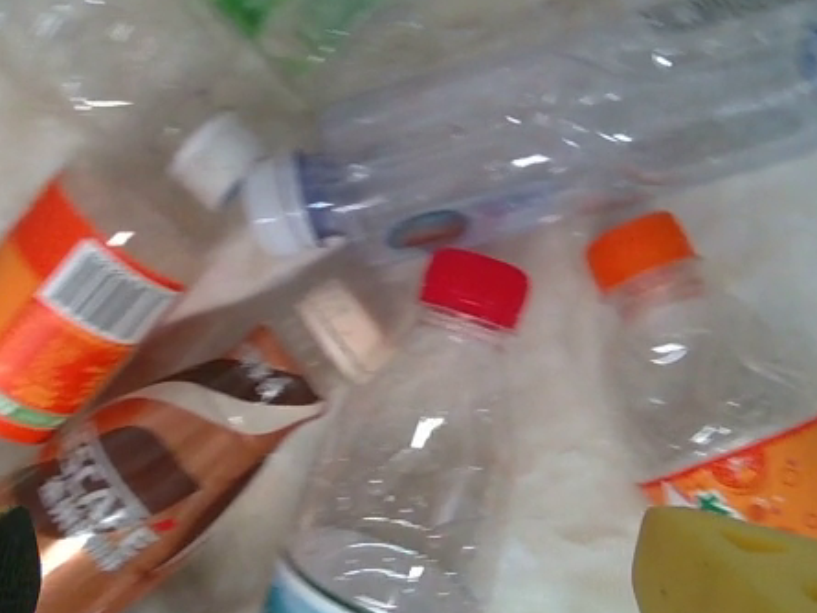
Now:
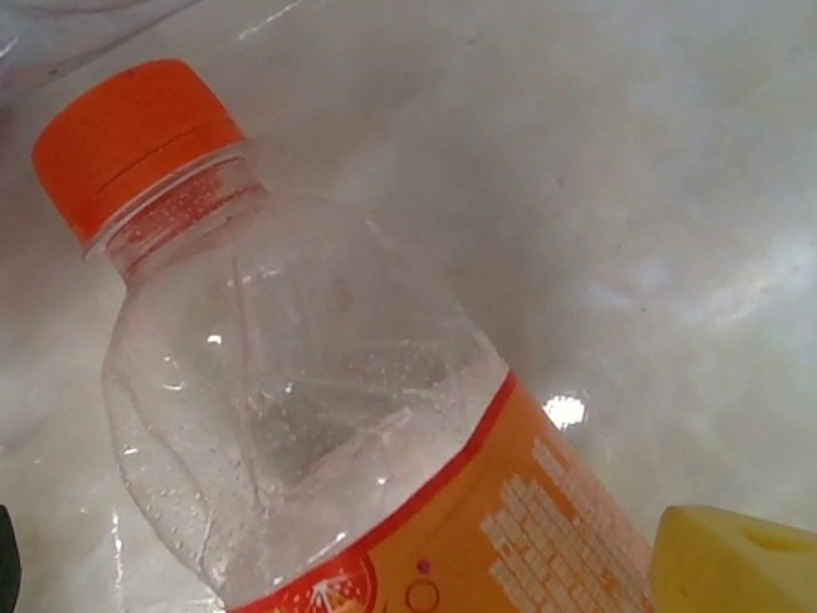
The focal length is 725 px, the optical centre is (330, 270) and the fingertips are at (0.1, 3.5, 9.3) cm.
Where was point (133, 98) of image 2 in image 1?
[648, 230]
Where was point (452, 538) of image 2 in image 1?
[807, 454]
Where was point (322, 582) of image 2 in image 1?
[735, 459]
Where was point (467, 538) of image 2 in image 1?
[814, 457]
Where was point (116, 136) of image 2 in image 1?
[636, 246]
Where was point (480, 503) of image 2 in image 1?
out of view
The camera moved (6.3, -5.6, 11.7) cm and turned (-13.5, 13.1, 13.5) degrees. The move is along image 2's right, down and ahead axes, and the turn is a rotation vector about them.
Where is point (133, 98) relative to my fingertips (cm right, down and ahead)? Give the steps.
Same point in image 1: (648, 230)
Lens distortion: small
Corrected for the turn = (648, 230) rotated by (13.5, -13.1, -13.5) degrees = (440, 9)
Disparity in x = 440 − 133 = 307 px
Pixels from centre = 440 − 330 = 110 px
Depth = (focal length × move right − pixels from centre × move ahead) / disparity = (725 × 6.3 − 110 × 11.7) / 307 = (4567.5 − 1287) / 307 = 3280.5 / 307 = 10.7 cm
Right of the camera = (x − centre x) × depth / focal length = (133 − 330) × 10.7 / 725 = -2.9 cm
Down from the camera = (y − centre y) × depth / focal length = (98 − 270) × 10.7 / 725 = -2.5 cm
Offset = (right, down, depth) − fingertips = (-2.9, -2.5, 10.7) − (0.1, 3.5, 9.3) = (-3.0, -6.0, 1.4) cm
Between the fingers? no
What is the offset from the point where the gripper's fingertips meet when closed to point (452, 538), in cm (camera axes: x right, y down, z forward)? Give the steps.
Same point in image 1: (807, 454)
Lens distortion: small
Corrected for the turn = (807, 454) rotated by (13.5, -13.1, -13.5) degrees = (600, 187)
Disparity in y = 187 − 538 = -351 px
Pixels from centre = 187 − 270 = -83 px
Depth = (focal length × move down − pixels from centre × move ahead) / disparity = (725 × (-5.6) − (-83) × 11.7) / (-351) = (-4060 − (-971.1)) / (-351) = -3088.9 / (-351) = 8.8 cm
Right of the camera = (x − centre x) × depth / focal length = (452 − 330) × 8.8 / 725 = 1.5 cm
Down from the camera = (y − centre y) × depth / focal length = (538 − 270) × 8.8 / 725 = 3.3 cm
Offset = (right, down, depth) − fingertips = (1.5, 3.3, 8.8) − (0.1, 3.5, 9.3) = (1.4, -0.2, -0.5) cm
Between the fingers? yes
